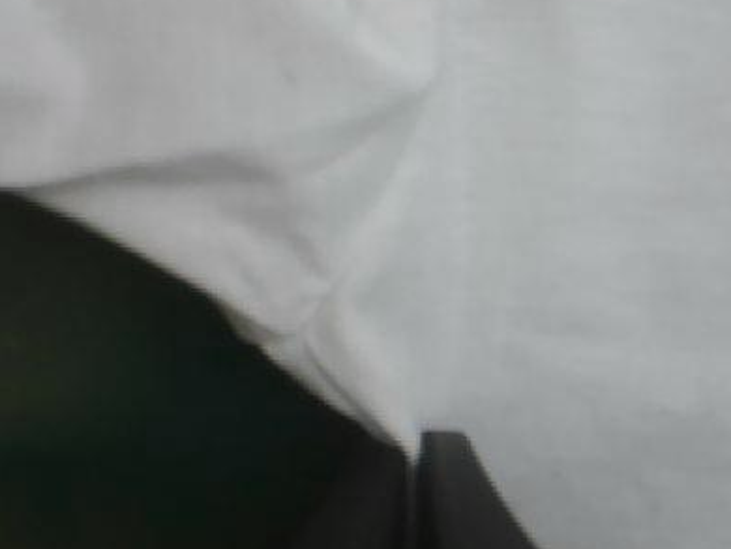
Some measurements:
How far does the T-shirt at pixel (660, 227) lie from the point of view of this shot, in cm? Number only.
13.0
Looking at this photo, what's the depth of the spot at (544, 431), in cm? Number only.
12.5
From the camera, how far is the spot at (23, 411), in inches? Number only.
4.6
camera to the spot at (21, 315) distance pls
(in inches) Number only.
4.6
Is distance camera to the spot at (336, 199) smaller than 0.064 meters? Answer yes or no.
no
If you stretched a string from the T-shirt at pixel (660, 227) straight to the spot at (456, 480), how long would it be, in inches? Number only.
2.1
